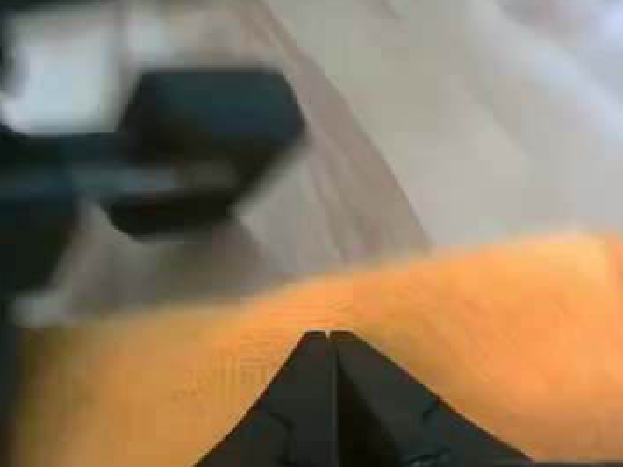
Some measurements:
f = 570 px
What planar move lines the claw up with the orange cloth @ (523, 323), no forward motion? Reply in plain English. Needs 3.9 centimeters to the right and 0.4 centimeters up to point at the orange cloth @ (523, 323).
